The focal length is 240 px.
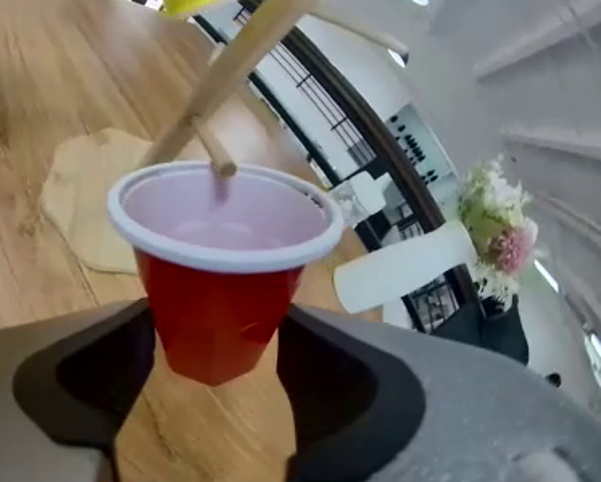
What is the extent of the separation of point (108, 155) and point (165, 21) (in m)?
0.543

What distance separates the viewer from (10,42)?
0.081 meters

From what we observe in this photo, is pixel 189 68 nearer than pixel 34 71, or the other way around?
pixel 34 71

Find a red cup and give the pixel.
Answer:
(218, 266)

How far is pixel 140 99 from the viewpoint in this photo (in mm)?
239

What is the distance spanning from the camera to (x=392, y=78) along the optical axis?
5.086 m

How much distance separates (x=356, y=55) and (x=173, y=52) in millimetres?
6323

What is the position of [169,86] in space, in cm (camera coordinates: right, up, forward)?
(-20.1, 25.2, 30.4)

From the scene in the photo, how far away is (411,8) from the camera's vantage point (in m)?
3.972

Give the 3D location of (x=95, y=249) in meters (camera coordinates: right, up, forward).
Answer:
(-0.146, -0.014, 0.139)

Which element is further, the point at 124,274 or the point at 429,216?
the point at 429,216

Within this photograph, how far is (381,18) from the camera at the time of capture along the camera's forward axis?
14.242 feet

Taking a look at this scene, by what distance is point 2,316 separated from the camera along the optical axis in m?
0.078

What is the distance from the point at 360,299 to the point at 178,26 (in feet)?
2.579

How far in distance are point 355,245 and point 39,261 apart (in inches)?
25.38

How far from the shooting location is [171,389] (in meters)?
0.166

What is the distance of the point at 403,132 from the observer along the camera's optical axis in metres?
6.494

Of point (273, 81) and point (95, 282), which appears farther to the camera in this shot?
point (273, 81)
